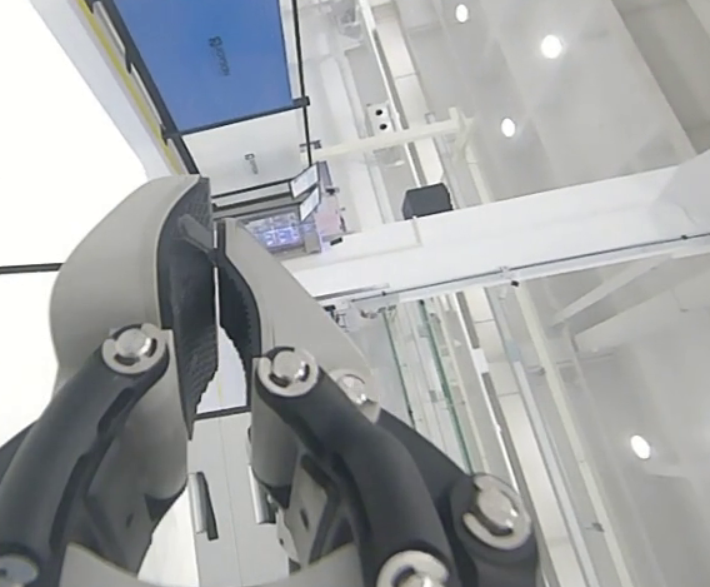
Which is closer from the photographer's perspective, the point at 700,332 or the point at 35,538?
the point at 35,538

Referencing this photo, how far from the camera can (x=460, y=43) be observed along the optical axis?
516.7 centimetres

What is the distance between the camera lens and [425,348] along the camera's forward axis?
5.375 m

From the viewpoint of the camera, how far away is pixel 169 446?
0.095m

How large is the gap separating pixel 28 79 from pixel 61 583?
490 mm

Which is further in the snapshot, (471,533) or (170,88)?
(170,88)

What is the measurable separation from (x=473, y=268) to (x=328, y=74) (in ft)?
7.949

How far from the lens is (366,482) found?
2.98 inches

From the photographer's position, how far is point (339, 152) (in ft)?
15.574

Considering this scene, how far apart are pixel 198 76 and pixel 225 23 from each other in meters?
0.388

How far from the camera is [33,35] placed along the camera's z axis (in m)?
0.447

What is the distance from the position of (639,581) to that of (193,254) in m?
5.317

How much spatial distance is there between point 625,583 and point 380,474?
204.19 inches

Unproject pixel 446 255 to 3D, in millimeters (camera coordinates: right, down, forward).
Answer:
(553, -251, 3846)

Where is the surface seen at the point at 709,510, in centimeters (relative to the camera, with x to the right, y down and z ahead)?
(196.1, 120.2, 399.9)

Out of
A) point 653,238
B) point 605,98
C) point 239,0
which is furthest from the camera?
point 605,98

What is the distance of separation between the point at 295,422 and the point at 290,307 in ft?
0.089

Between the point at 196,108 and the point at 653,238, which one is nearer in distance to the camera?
the point at 196,108

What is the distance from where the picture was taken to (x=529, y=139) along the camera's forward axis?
4.804m

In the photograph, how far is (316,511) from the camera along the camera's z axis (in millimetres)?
87

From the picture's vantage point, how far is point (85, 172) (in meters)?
0.540

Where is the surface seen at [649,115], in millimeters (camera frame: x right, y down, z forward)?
(1659, -1055, 3698)

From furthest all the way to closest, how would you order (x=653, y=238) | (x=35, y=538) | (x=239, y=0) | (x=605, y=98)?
(x=605, y=98)
(x=653, y=238)
(x=239, y=0)
(x=35, y=538)
